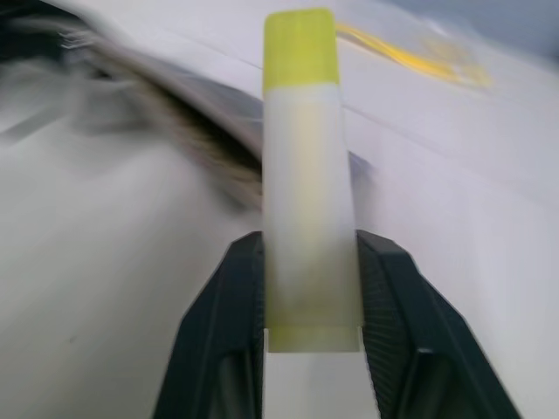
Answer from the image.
In terms of distance to the camera, which is greater: pixel [403, 388] or pixel [309, 264]? Reply in plain English.

pixel [309, 264]

Give the depth of pixel [472, 84] relative to the camera. Reply in plain English.

Maybe 43.8 centimeters.

Camera-to-pixel [291, 193] range? Reply in plain English.

That's 9.3 centimeters.

Identify whichever of pixel [328, 107] and pixel [384, 392] lies farther from the camera. Reply in plain English.

Pixel [328, 107] sits farther back.

Estimate the distance from the camera to pixel [394, 267]. Reply in plain English.

Somewhere near 7.1 centimeters.

